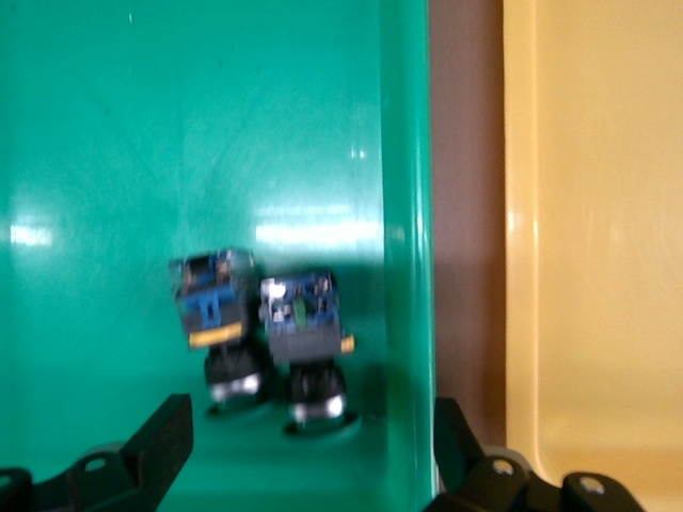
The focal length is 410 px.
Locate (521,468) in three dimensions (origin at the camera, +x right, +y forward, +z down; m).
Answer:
(0.045, 0.104, 0.054)

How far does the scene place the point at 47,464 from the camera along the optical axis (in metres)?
0.221

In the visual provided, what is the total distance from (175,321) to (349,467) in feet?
0.393

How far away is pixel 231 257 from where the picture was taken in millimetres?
186

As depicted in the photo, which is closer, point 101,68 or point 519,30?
point 519,30

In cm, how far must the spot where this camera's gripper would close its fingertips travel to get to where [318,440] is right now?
6.4

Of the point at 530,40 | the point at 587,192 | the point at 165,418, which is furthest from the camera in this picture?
the point at 587,192

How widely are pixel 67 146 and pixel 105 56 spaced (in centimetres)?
5.2

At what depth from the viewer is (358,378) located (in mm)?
216

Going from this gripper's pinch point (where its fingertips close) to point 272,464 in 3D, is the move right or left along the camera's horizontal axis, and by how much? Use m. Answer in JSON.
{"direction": "left", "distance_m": 0.027}

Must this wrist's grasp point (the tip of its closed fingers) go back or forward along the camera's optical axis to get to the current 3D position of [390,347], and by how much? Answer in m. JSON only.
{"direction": "forward", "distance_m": 0.049}

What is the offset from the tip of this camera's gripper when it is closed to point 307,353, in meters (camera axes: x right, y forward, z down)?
(-0.006, 0.022, -0.017)

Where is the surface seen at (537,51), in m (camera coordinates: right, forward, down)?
(0.100, 0.212, -0.107)

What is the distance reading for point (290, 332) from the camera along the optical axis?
186mm

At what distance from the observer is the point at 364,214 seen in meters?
0.216

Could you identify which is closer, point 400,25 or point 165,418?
point 165,418

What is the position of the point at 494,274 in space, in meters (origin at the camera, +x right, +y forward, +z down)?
(0.078, 0.215, 0.009)

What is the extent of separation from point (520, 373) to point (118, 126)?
0.237 metres

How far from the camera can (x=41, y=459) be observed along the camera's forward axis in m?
0.221

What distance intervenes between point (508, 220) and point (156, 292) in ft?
0.592

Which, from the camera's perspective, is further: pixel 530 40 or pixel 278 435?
pixel 278 435

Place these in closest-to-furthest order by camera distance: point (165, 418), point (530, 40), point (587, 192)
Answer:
point (165, 418)
point (530, 40)
point (587, 192)

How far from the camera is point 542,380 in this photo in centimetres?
21.3

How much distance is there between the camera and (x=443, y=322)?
216 mm

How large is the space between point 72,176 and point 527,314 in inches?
9.49

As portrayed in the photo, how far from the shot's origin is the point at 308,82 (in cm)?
21.6

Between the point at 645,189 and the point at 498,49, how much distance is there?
0.105 meters
